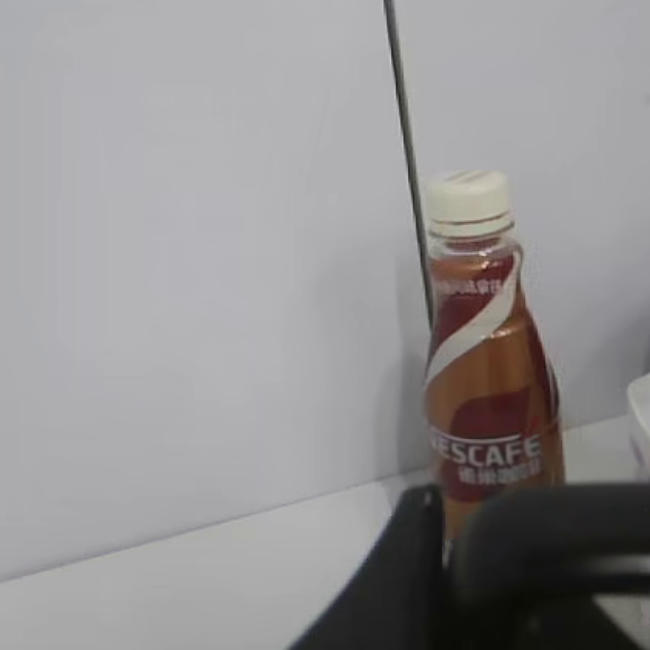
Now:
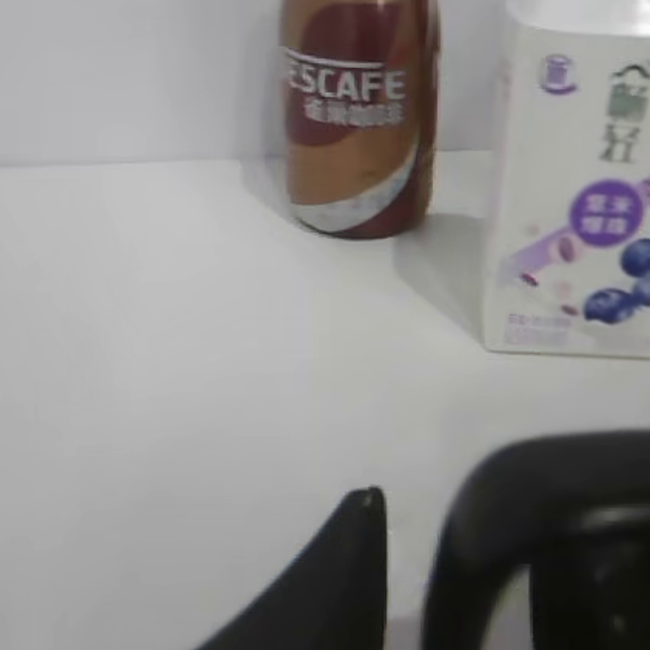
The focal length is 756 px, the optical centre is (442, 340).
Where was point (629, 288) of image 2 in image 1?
out of view
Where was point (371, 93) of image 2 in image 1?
[515, 457]
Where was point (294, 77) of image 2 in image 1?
[446, 451]
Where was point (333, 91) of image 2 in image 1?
[482, 461]
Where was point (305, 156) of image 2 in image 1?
[461, 510]
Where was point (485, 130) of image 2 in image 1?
[586, 407]
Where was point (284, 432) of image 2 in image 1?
out of view
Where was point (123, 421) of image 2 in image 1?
out of view
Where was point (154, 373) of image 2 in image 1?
out of view
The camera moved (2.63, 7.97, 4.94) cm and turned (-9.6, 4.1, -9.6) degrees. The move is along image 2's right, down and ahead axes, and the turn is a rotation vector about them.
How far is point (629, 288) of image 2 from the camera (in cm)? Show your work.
In image 1: out of view, so can't triangulate
Depth by eye ≈ 21.4 cm
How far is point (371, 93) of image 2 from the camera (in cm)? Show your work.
In image 1: (515, 457)
Lens distortion: small
Corrected for the turn = (515, 457) rotated by (9.6, -4.1, 9.6) degrees = (451, 336)
Disparity in y = 336 - 93 = 243 px
Pixels from centre = 336 - 340 = -4 px
Depth = (focal length * move down - pixels from centre * move ahead) / disparity = (756 * 7.97 - (-4) * 4.94) / 243 = (6025.32 - (-19.76)) / 243 = 6045.08 / 243 = 24.9 cm
